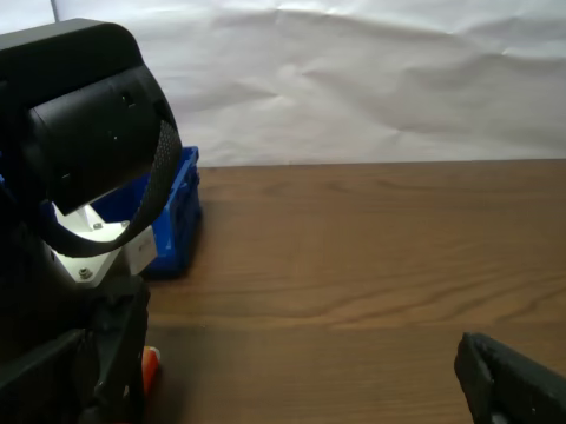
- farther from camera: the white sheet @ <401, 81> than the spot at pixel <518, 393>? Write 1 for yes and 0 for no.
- 1
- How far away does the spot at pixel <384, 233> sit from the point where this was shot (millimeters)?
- 444 mm
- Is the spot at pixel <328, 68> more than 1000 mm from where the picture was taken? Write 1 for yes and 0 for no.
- 0
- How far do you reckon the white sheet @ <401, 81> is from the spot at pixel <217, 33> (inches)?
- 10.3 in
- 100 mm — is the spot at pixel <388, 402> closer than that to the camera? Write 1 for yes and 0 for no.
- 0
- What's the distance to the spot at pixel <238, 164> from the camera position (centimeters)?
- 60.8 cm
